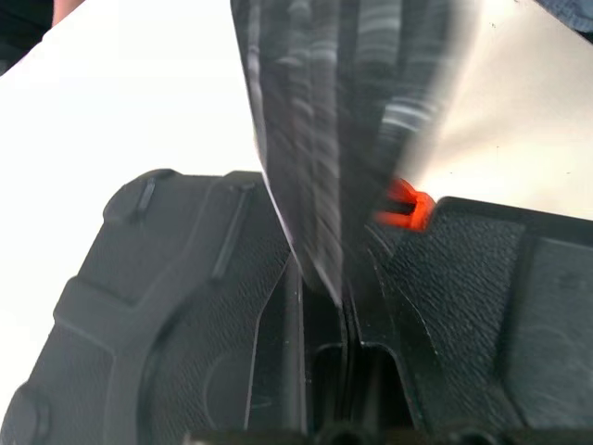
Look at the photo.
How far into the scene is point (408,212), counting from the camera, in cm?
Roughly 11.2 cm from the viewpoint.

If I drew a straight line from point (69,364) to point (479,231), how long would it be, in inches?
Around 6.7 in.

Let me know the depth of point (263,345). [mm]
Around 62 mm.

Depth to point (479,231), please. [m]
0.102 m or so.

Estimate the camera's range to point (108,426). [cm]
Looks like 12.5 cm.

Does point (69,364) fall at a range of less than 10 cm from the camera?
nope

